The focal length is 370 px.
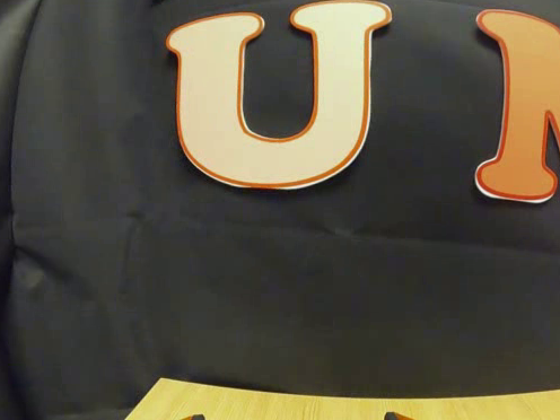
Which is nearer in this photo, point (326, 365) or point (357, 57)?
point (357, 57)

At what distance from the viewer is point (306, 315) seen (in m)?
0.52

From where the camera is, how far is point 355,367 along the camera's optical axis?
1.679 feet

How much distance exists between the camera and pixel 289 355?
532 millimetres

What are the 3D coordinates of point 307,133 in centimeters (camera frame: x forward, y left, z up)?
(47.9, -3.6, 11.8)

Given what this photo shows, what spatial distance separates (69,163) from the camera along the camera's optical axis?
0.52m

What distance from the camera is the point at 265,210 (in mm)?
510

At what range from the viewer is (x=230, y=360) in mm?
558

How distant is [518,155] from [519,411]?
1.536 ft

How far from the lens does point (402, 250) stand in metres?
0.47

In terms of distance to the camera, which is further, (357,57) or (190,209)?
(190,209)

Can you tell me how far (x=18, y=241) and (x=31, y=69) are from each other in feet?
1.10

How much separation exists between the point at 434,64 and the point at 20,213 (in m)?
0.66

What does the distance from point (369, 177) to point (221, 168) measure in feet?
0.69

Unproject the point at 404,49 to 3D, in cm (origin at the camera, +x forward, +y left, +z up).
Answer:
(42.5, -16.0, 25.5)

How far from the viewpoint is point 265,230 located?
514 millimetres

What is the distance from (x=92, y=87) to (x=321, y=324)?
0.58 m

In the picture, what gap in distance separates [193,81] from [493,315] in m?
0.60

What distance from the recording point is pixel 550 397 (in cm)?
42.7

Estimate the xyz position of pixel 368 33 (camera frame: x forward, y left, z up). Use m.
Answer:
(0.431, -0.113, 0.280)
